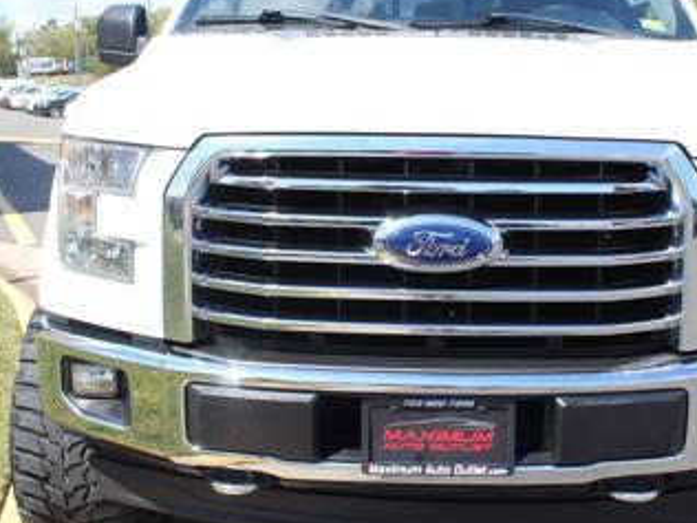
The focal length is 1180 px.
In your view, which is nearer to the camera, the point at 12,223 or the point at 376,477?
the point at 376,477

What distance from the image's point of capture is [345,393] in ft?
8.78

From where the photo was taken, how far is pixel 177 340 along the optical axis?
2809 millimetres

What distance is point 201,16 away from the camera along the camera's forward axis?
4.09 m

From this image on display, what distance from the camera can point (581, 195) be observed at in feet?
8.89

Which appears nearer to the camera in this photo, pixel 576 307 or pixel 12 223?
pixel 576 307

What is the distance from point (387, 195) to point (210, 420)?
0.66 m

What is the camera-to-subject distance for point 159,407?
2.79 meters

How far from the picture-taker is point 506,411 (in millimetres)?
2685

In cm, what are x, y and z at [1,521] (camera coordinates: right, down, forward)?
(-105, 79, 363)

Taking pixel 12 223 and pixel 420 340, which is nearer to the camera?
pixel 420 340

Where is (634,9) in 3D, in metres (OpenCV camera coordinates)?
(1.03, -0.90, 4.20)

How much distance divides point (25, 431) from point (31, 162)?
49.2ft

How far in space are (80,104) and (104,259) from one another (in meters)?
0.59

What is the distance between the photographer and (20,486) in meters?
3.23

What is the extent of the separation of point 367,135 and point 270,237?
0.33 meters

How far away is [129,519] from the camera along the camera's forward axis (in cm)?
331

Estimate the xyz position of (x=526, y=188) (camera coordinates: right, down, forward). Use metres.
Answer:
(0.40, -0.17, 2.67)

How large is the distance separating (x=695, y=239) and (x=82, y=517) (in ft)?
5.83

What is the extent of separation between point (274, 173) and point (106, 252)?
495 mm

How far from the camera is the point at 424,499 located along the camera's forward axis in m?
2.78
